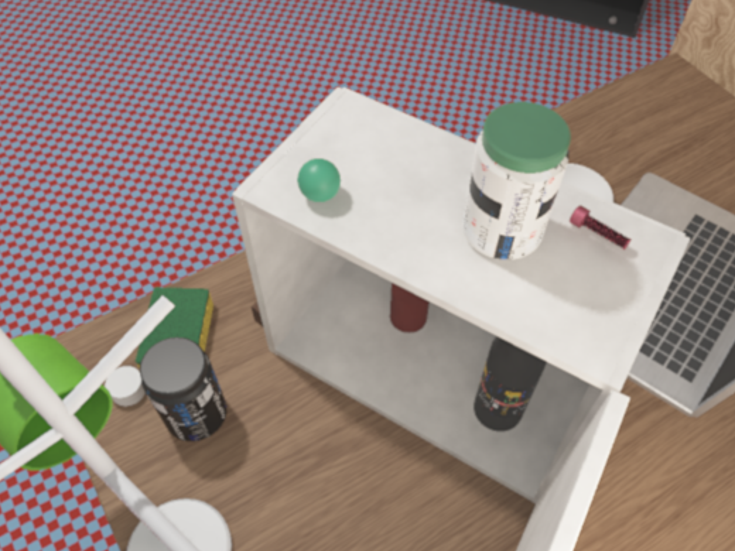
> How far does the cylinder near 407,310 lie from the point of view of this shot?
85.0 cm
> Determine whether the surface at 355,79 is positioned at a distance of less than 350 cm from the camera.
yes
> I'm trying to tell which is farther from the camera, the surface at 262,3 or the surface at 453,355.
the surface at 262,3
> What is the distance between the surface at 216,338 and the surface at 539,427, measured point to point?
42.0 cm
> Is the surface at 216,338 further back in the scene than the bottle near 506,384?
yes
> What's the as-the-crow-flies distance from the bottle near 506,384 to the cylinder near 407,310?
17.6 cm
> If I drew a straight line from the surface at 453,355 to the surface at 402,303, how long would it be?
10.1 cm
